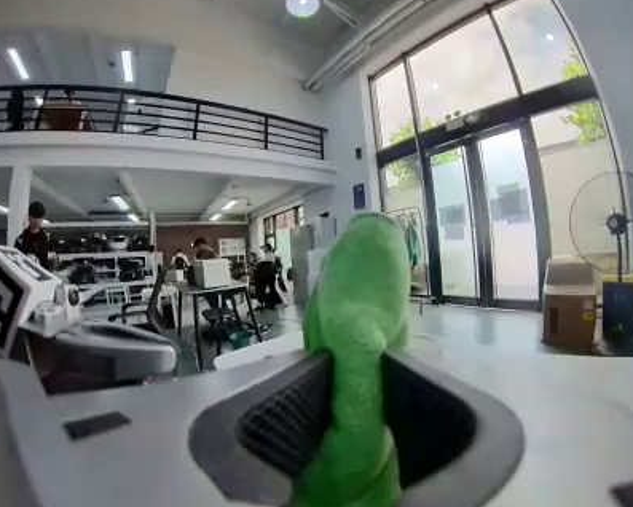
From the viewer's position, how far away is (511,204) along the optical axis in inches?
92.78

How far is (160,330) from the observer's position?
70.53 inches

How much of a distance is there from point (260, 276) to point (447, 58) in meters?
5.480

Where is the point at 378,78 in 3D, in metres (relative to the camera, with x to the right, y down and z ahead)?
(1.136, -3.472, 3.938)

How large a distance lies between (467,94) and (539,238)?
2248mm

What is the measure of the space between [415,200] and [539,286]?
2.233 meters

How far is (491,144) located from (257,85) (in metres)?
4.365

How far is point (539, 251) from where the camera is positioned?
6.880ft

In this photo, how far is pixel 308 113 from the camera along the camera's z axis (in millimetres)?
4784

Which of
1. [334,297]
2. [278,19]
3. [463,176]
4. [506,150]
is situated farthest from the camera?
[278,19]

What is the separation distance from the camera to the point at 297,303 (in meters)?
5.287

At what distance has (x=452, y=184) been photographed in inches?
119.21

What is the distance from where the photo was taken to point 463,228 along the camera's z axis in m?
2.964

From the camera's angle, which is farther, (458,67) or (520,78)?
(458,67)

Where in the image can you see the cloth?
(354, 381)

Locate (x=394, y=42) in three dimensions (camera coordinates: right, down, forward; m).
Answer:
(1.231, -3.680, 3.112)

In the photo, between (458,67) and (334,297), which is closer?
(334,297)

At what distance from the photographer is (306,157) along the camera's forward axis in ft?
15.725
